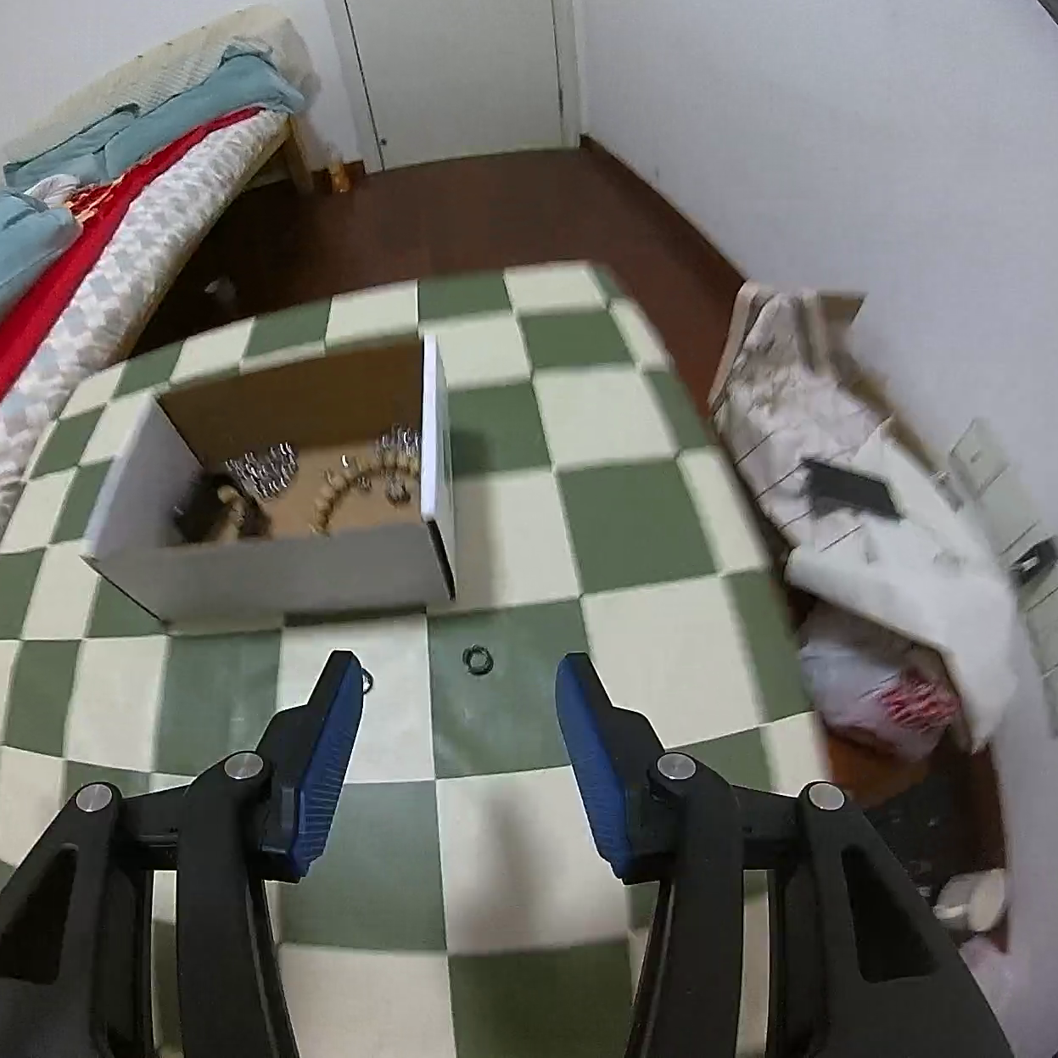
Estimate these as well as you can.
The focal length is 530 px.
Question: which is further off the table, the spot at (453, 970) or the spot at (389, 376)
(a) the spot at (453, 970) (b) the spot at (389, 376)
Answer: (b) the spot at (389, 376)

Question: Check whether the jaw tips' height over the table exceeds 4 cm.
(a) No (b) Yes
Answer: (b) Yes

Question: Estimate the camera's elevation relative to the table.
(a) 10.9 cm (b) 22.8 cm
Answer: (b) 22.8 cm

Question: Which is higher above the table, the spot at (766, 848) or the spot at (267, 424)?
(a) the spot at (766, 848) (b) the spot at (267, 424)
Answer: (a) the spot at (766, 848)

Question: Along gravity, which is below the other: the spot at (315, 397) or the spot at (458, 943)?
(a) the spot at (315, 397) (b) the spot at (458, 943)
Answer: (b) the spot at (458, 943)

